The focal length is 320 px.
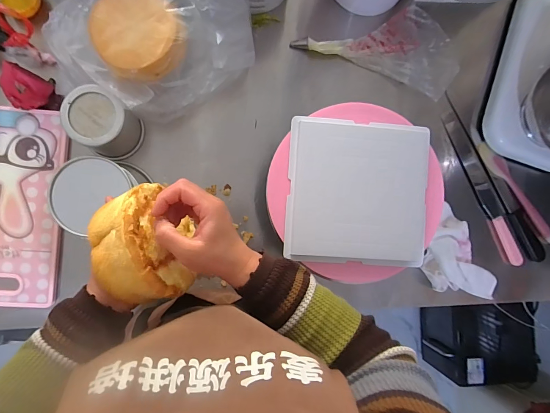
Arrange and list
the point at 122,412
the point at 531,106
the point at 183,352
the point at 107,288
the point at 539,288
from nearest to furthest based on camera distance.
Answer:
the point at 122,412, the point at 183,352, the point at 107,288, the point at 531,106, the point at 539,288

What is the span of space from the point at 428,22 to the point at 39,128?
79.1 cm

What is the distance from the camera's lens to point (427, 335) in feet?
4.37

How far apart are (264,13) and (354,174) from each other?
1.242ft

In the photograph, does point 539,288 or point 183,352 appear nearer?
point 183,352

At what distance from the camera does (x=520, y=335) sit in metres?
1.21

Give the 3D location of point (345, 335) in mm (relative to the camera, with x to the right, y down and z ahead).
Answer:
(76, 142, 355)

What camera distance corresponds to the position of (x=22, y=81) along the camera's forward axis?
499mm

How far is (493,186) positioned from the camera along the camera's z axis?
70.9 centimetres

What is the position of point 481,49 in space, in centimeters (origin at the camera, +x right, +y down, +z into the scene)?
(48.0, -36.7, 77.8)

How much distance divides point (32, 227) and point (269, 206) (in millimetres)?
434

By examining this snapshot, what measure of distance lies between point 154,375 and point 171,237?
12.7 centimetres

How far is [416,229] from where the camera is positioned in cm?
53.3

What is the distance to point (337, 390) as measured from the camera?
273mm

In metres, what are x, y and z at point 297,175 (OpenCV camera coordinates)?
(0.035, -0.049, 0.515)

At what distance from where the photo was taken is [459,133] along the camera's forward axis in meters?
0.79

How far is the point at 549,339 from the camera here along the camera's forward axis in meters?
1.06

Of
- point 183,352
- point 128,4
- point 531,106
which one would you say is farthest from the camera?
point 531,106

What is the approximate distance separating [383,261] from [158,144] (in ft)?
1.64

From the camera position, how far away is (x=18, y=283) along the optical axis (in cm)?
54.0

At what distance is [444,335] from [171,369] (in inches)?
49.60

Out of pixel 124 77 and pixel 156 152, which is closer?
pixel 124 77
